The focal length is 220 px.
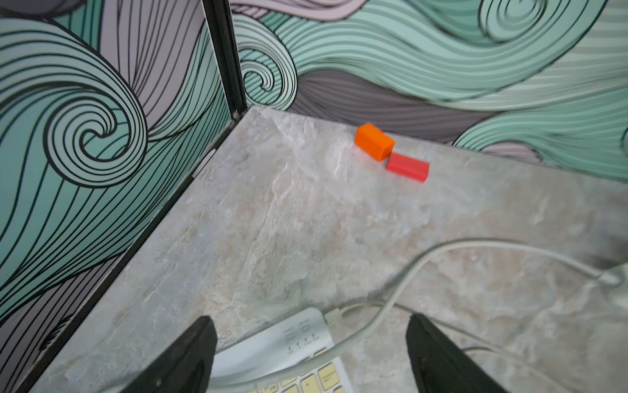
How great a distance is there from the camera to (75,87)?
0.207 metres

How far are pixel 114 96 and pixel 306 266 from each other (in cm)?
27.7

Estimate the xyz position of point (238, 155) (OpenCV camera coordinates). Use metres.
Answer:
(-0.119, -0.069, 0.367)

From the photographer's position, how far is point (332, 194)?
326mm

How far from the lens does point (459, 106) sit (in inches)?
15.64

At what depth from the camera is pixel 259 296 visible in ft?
0.797

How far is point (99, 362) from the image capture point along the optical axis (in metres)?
0.206

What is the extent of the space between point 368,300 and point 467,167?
0.284m

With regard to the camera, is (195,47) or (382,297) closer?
(382,297)

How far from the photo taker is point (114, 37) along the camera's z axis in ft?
0.747

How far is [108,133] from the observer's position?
24.3 cm

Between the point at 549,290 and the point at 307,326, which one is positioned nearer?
the point at 307,326

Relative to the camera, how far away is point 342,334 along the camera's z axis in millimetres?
220

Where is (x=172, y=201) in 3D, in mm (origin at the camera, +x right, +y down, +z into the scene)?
(-222, 2, 355)

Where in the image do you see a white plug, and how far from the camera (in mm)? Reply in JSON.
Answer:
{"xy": [335, 313], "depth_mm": 232}

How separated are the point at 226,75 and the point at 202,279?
0.336m

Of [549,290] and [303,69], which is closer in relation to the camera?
[549,290]

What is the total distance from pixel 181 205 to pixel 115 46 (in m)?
0.175
